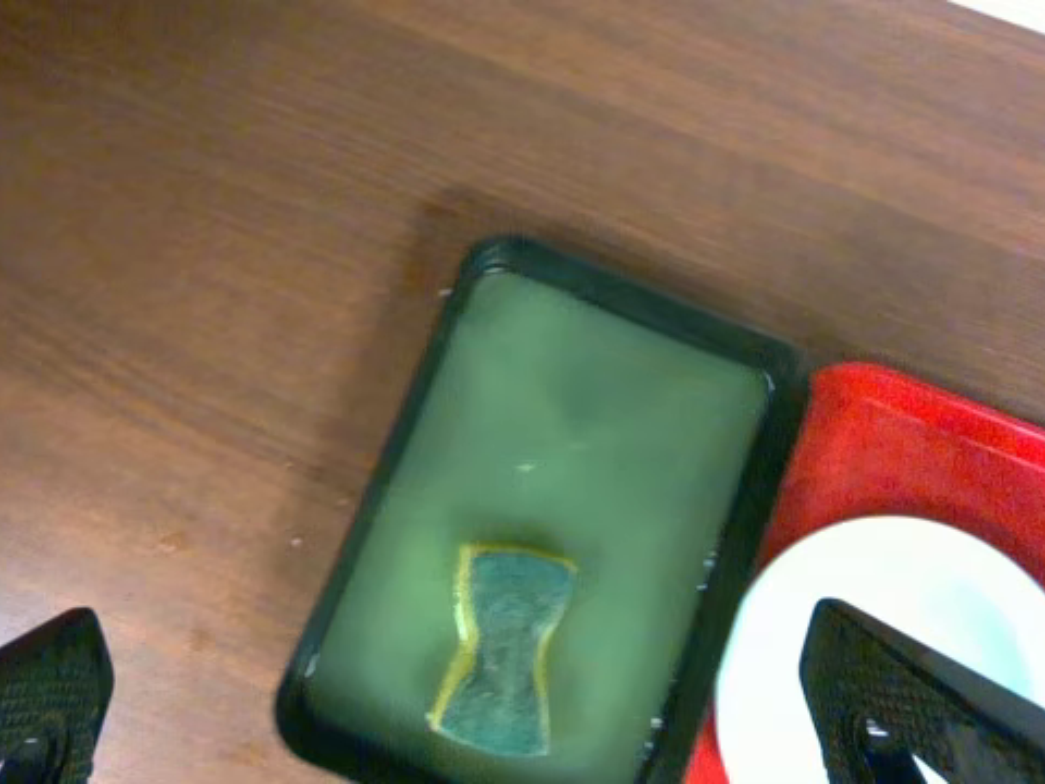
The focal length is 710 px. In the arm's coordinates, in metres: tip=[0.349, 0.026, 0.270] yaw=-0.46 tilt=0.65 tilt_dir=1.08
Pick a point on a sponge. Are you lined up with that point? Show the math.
Sponge: at (514, 580)
Spot straight below the gripper: (447, 561)
Error right in the picture ≈ 0.032 m
Error up in the picture ≈ -0.008 m
Picture right, in the arm's axes = (cos(yaw), sin(yaw)) = (cos(-0.46), sin(-0.46)) = (0.896, -0.444)
Picture up, in the arm's axes = (-sin(yaw), cos(yaw)) = (0.444, 0.896)
Move = error right × picture right + error up × picture up = 0.032 × (0.896, -0.444) + (-0.008) × (0.444, 0.896) = (0.025, -0.021) m
New position = tip + move = (0.349, 0.026) + (0.025, -0.021) = (0.374, 0.005) m
Distance to move = √(0.025² + (-0.021)²) = 0.033 m
Lined up (within 0.02 m)? 0.033 ≥ 0.02, so no
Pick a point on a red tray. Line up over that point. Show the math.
Red tray: at (906, 449)
Spot straight below the gripper: (447, 561)
Error right in the picture ≈ 0.252 m
Error up in the picture ≈ 0.060 m
Picture right, in the arm's axes = (cos(yaw), sin(yaw)) = (cos(-0.46), sin(-0.46)) = (0.896, -0.444)
Picture up, in the arm's axes = (-sin(yaw), cos(yaw)) = (0.444, 0.896)
Move = error right × picture right + error up × picture up = 0.252 × (0.896, -0.444) + 0.060 × (0.444, 0.896) = (0.252, -0.058) m
New position = tip + move = (0.349, 0.026) + (0.252, -0.058) = (0.601, -0.032) m
Distance to move = √(0.252² + (-0.058)²) = 0.259 m
Lined up before moving (within 0.02 m)? 0.259 ≥ 0.02, so no
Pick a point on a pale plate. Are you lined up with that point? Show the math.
Pale plate: at (902, 567)
Spot straight below the gripper: (447, 561)
Error right in the picture ≈ 0.241 m
Error up in the picture ≈ -0.003 m
Picture right, in the arm's axes = (cos(yaw), sin(yaw)) = (cos(-0.46), sin(-0.46)) = (0.896, -0.444)
Picture up, in the arm's axes = (-sin(yaw), cos(yaw)) = (0.444, 0.896)
Move = error right × picture right + error up × picture up = 0.241 × (0.896, -0.444) + (-0.003) × (0.444, 0.896) = (0.215, -0.110) m
New position = tip + move = (0.349, 0.026) + (0.215, -0.110) = (0.564, -0.084) m
Distance to move = √(0.215² + (-0.110)²) = 0.242 m
Lined up (within 0.02 m)? 0.242 ≥ 0.02, so no
